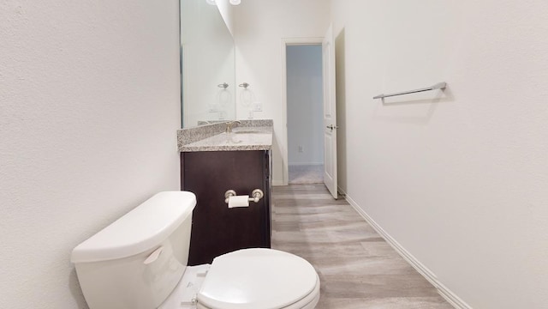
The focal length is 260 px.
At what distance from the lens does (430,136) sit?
1445 millimetres

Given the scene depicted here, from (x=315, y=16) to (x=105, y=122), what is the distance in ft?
11.9

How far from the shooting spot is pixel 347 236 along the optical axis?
2135 mm

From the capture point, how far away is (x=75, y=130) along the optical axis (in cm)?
67

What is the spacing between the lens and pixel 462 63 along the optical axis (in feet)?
3.92

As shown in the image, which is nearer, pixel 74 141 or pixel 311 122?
pixel 74 141

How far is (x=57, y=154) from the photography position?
62cm

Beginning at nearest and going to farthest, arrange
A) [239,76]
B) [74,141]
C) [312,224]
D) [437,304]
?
[74,141]
[437,304]
[312,224]
[239,76]

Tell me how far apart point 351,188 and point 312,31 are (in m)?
2.28

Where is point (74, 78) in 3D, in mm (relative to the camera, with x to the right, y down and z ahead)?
(-506, -192, 661)

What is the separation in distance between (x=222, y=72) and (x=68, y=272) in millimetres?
2459

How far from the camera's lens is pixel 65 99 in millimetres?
638

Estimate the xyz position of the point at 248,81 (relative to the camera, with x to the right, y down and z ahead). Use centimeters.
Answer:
(-36, -105, 373)

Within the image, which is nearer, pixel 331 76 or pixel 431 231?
pixel 431 231

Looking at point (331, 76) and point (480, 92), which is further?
point (331, 76)

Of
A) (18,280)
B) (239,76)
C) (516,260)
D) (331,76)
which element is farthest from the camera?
(239,76)

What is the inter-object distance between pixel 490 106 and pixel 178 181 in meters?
1.45

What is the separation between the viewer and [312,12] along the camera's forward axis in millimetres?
3689

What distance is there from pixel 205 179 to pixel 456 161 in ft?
4.11

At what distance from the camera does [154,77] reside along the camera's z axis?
1.11 m

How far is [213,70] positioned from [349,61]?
4.99 ft

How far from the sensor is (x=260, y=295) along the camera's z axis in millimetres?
709

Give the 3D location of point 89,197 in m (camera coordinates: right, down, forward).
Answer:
(-0.51, 0.12, 0.72)
